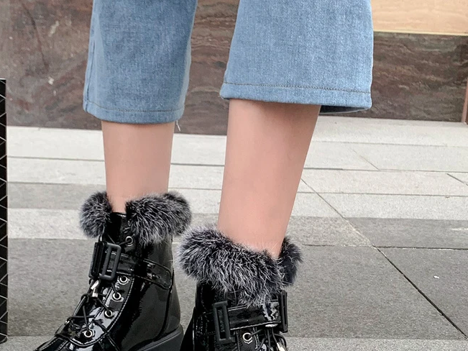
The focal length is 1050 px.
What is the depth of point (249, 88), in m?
1.031
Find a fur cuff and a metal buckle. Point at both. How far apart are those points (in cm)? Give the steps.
Fur cuff: at (237, 266), depth ≈ 108.5 cm
Metal buckle: at (224, 322), depth ≈ 111.1 cm
Difference across the image ≈ 6.0 cm
Depth difference = 111.1 − 108.5 = 2.6 cm
Straight-line distance = √(difference across the image² + depth difference²) = √(6.0² + 2.6²) = 6.5 cm
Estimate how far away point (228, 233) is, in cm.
111.8
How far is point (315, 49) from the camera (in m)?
1.007
